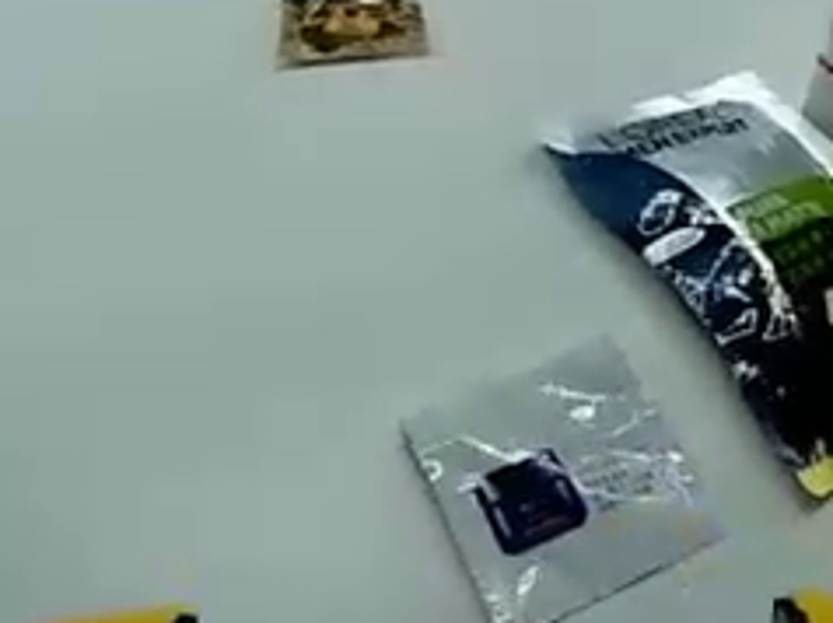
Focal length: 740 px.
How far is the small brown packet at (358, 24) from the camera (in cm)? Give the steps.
Real span ≈ 6.5 cm
Opposite edges: (282, 33), (425, 18)
Apparent span = √((425 - 282)² + (33 - 18)²) = 144 px
Depth = focal length · real span / apparent span = 740 · 6.5 / 144 = 33.4 cm
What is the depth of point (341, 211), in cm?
23.9
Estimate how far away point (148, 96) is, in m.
0.28
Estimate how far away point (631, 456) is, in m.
0.18
